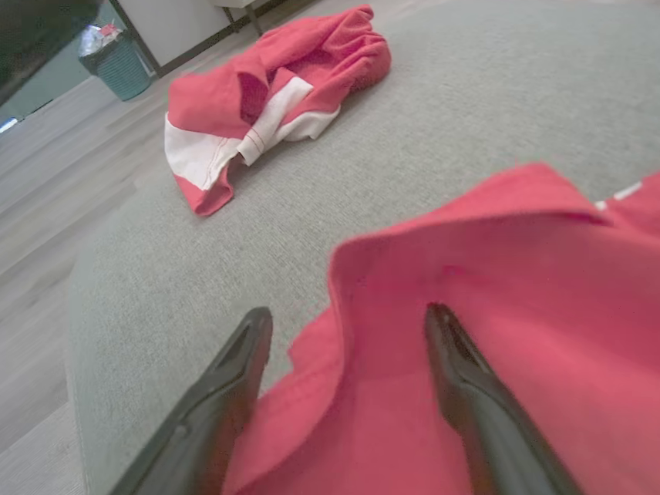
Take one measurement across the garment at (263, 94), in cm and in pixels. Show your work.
Real span ≈ 18.9 cm
Edge pixels: (169, 163), (372, 17)
Span in pixels = √((372 − 169)² + (163 − 17)²) = 250 px
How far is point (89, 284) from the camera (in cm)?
29.0
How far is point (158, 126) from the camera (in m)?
1.507
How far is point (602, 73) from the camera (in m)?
0.200
